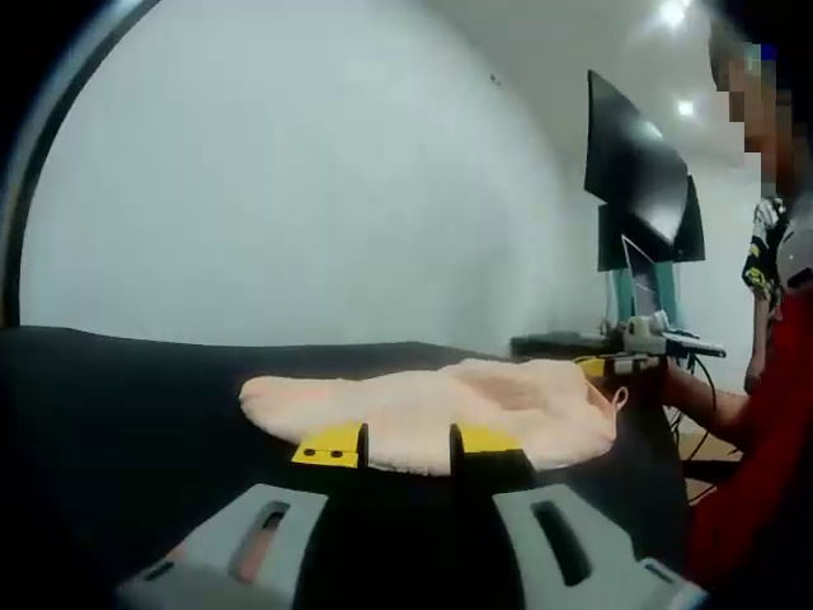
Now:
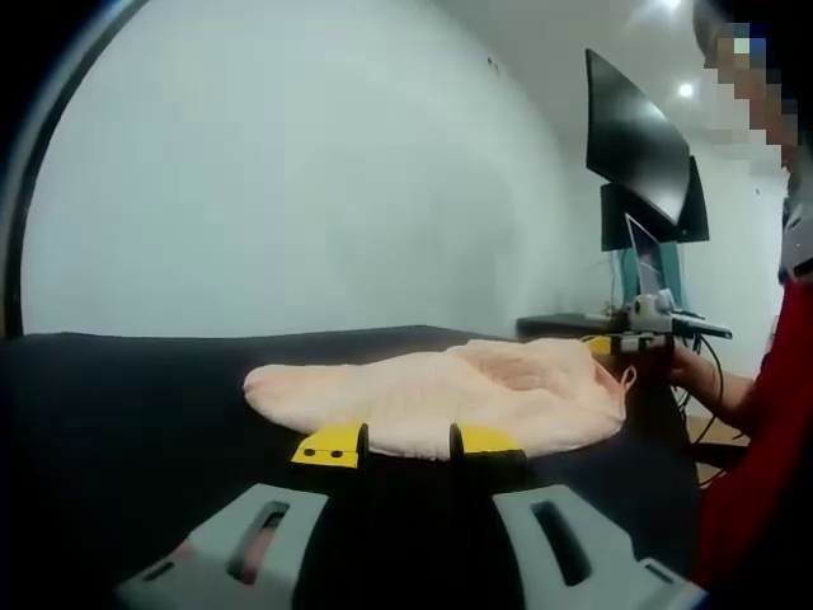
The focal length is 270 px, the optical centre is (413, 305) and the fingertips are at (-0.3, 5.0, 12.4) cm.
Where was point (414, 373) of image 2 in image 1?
[409, 389]
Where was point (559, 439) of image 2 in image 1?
[550, 457]
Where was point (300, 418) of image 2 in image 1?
[295, 430]
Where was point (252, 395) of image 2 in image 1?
[248, 406]
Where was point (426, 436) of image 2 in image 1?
[419, 453]
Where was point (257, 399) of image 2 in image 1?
[253, 410]
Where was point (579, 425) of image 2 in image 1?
[571, 443]
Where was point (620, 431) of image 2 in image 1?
[610, 450]
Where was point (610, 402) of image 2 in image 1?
[602, 421]
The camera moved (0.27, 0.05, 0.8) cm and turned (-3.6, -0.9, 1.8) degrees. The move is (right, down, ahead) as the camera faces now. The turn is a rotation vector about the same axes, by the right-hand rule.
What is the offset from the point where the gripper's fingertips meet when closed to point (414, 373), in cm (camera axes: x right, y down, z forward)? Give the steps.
Same point in image 1: (409, 389)
Lens distortion: small
Without the rotation = (409, 389) rotated by (3.6, 0.9, -1.8) degrees = (416, 371)
Shift in x = 416 - 414 = 2 px, too small to triangulate
Estimated depth ≈ 24.3 cm
Right of the camera = (x - centre x) * depth / focal length = (414 - 413) * 24.3 / 270 = 0.1 cm
Down from the camera = (y - centre y) * depth / focal length = (373 - 305) * 24.3 / 270 = 6.1 cm
Offset = (right, down, depth) - fingertips = (0.1, 6.1, 24.3) - (-0.3, 5.0, 12.4) = (0.4, 1.1, 11.9) cm
Between the fingers? no
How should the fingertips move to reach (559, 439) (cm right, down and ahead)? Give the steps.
Same point in image 1: (550, 457)
Lens distortion: too large to triangulate
Estimated depth ≈ 16.1 cm
Right of the camera ≈ 10.9 cm
Down from the camera ≈ 9.9 cm
Offset = (right, down, depth) - fingertips = (10.9, 9.9, 16.1) - (-0.3, 5.0, 12.4) = (11.2, 4.9, 3.7) cm
Between the fingers? no
